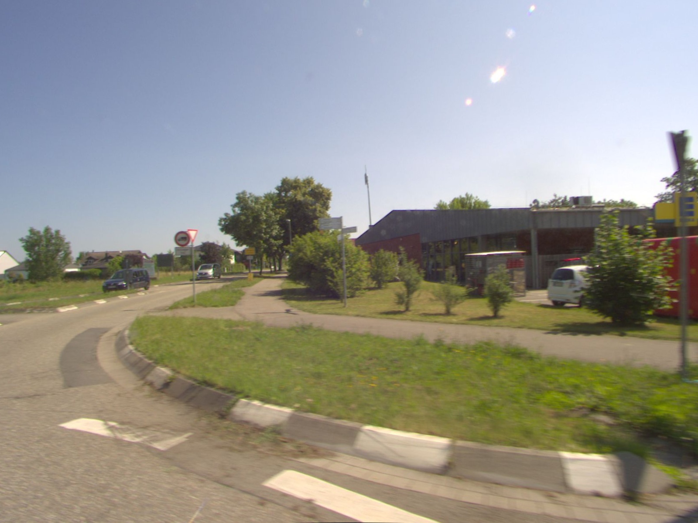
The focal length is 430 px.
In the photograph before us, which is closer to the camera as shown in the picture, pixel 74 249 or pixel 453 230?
pixel 453 230

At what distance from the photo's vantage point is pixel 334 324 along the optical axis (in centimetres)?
1144

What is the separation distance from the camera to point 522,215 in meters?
26.1

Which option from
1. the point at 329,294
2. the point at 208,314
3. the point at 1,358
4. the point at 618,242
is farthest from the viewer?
the point at 329,294

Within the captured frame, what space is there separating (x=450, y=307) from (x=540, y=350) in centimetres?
582

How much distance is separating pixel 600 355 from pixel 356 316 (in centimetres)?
732

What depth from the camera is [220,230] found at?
43.0m

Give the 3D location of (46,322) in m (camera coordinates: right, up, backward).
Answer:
(-8.62, -1.67, -12.16)

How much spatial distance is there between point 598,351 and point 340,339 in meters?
4.57

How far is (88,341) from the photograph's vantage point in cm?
911

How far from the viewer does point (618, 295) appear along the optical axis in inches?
395

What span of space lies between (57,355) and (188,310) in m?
7.67

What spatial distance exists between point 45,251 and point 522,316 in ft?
150

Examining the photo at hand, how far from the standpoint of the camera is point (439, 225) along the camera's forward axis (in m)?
37.4

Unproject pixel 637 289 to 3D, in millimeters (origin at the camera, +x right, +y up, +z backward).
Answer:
(6489, -597, -9644)

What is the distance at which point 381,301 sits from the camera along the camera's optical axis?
1817 centimetres

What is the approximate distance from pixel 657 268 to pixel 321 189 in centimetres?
4288

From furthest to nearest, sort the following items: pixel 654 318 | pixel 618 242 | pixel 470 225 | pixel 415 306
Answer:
pixel 470 225 > pixel 415 306 > pixel 654 318 > pixel 618 242

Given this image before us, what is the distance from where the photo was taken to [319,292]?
20.3 m

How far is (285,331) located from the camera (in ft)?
30.6

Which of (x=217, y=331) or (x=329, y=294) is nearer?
(x=217, y=331)

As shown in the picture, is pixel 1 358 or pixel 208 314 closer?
pixel 1 358

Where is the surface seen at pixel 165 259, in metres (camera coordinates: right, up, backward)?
(-24.40, 0.24, -56.83)
